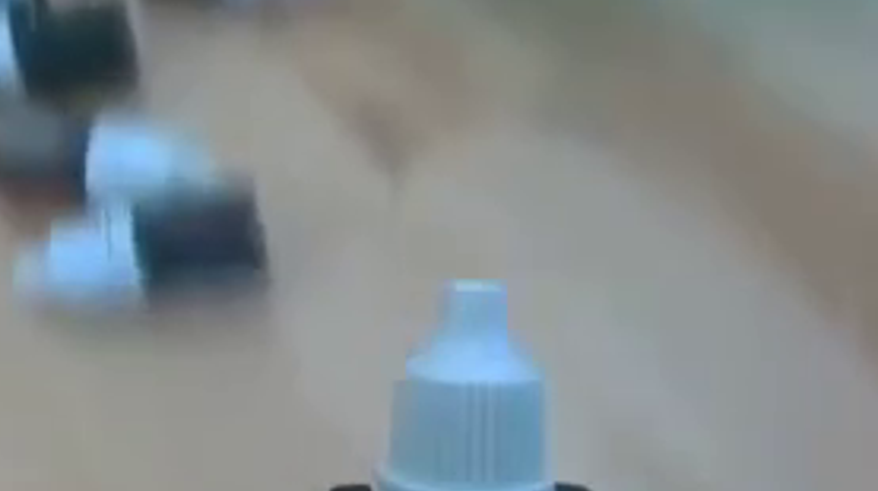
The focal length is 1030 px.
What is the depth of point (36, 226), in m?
0.22
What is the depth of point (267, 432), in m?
0.19
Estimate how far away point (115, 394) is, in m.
0.20
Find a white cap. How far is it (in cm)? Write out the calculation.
Location: (464, 483)
Opposite edges: (394, 421), (543, 421)
Size in pixels = 543 - 394 = 149 px
Real size ≈ 1.4 cm
Depth = focal length · real size / size in pixels = 1030 · 1.4 / 149 = 9.7 cm
